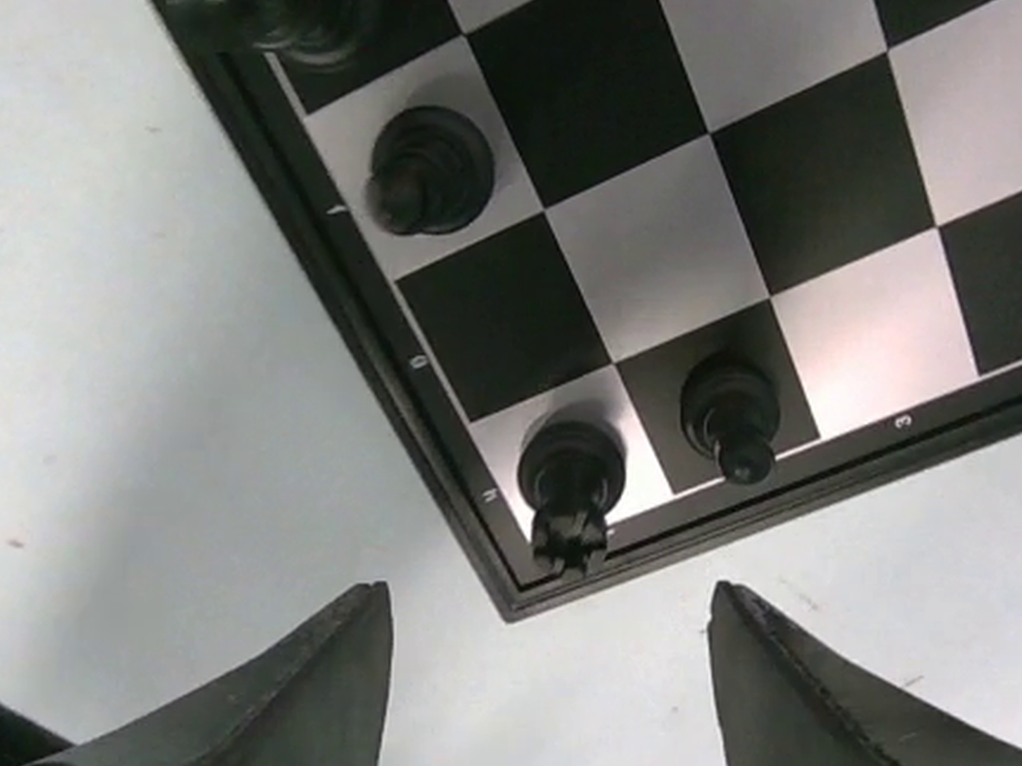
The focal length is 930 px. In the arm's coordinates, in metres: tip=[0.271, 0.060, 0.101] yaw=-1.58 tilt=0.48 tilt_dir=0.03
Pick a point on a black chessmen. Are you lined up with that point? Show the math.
Black chessmen: pixel (575, 458)
Where the gripper would land: (556, 476)
Error right in the picture: about 0.004 m
Error up in the picture: about 0.001 m
Picture right, in the arm's axes = (cos(yaw), sin(yaw)) = (cos(-1.58), sin(-1.58)) = (-0.009, -1.000)
Picture up, in the arm's axes = (-sin(yaw), cos(yaw)) = (1.000, -0.009)
Move = error right * picture right + error up * picture up = 0.004 * (-0.009, -1.000) + 0.001 * (1.000, -0.009) = (0.001, -0.004) m
Goal = tip + move = (0.271, 0.060) + (0.001, -0.004) = (0.272, 0.056) m
Length of the move = sqrt(0.001^2 + (-0.004)^2) = 0.004 m
Lined up (within 0.02 m)? 0.004 < 0.02, so yes
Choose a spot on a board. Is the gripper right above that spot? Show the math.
Board: pixel (959, 169)
Where the gripper would land: (556, 476)
Error right in the picture: about 0.079 m
Error up in the picture: about 0.061 m
Picture right, in the arm's axes = (cos(yaw), sin(yaw)) = (cos(-1.58), sin(-1.58)) = (-0.009, -1.000)
Picture up, in the arm's axes = (-sin(yaw), cos(yaw)) = (1.000, -0.009)
Move = error right * picture right + error up * picture up = 0.079 * (-0.009, -1.000) + 0.061 * (1.000, -0.009) = (0.060, -0.080) m
Goal = tip + move = (0.271, 0.060) + (0.060, -0.080) = (0.331, -0.020) m
Length of the move = sqrt(0.060^2 + (-0.080)^2) = 0.100 m
Lined up (within 0.02 m)? 0.100 >= 0.02, so no
